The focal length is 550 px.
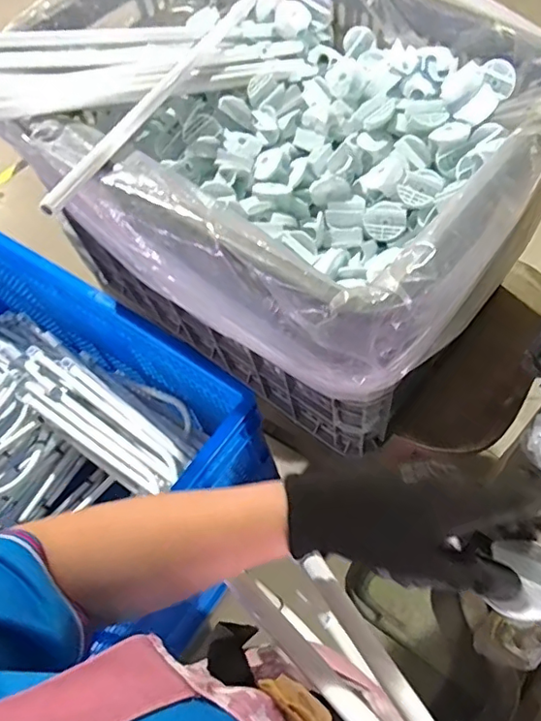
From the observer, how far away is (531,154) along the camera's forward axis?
0.52 metres

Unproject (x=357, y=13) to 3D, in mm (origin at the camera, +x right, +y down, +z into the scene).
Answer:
(124, -485, 776)

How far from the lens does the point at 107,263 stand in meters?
0.91

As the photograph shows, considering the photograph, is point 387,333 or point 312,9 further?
point 312,9

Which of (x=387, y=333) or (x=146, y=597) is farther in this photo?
(x=387, y=333)

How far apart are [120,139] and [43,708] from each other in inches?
22.07

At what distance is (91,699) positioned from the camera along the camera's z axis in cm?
20.8

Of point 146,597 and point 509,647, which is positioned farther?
point 509,647

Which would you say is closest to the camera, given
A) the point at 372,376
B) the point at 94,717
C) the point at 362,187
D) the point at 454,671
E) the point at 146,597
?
the point at 94,717

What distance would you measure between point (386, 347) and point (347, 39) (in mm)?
493

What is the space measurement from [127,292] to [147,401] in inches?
15.59

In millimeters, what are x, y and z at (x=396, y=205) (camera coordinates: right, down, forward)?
(149, -180, 637)

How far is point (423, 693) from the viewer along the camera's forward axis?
4.008 feet

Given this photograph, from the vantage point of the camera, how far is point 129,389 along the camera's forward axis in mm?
1396

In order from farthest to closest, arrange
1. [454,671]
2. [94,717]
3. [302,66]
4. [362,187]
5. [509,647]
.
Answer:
[454,671], [302,66], [362,187], [509,647], [94,717]

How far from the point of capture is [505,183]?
516 millimetres

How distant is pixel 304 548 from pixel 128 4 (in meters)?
0.85

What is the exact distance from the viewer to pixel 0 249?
1.33 metres

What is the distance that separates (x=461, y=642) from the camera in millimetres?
1187

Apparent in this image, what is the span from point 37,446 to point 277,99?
94.1cm

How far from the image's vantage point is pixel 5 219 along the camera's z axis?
2.31 meters

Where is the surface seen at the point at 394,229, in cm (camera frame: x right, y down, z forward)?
(14.5, -15.1, 63.0)

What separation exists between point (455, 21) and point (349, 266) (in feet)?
1.16
